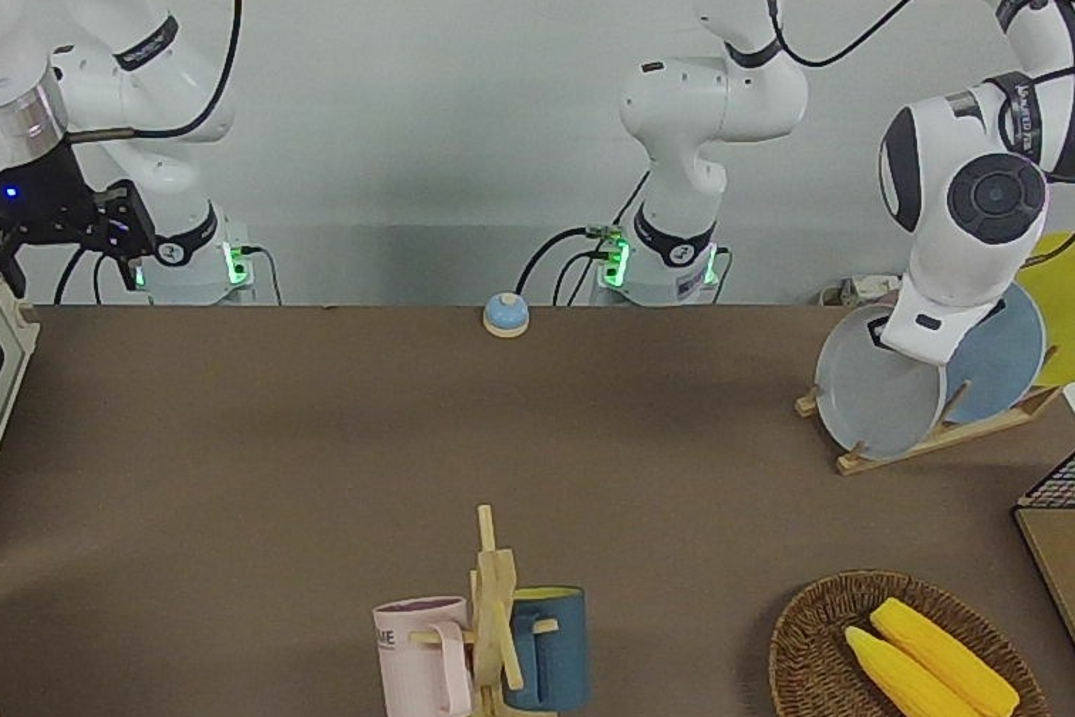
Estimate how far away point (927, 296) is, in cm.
81.8
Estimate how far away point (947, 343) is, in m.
0.82
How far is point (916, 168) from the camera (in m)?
0.76
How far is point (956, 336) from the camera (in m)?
0.82
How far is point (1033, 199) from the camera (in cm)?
68.5
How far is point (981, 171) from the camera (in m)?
0.70
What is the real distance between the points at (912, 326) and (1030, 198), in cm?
16.8
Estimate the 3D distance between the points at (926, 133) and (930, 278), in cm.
12.6
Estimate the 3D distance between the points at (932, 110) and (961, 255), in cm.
13.8
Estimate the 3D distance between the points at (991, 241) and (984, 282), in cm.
6.3
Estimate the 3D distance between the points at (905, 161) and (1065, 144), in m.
0.12
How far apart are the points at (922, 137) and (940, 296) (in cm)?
14.5
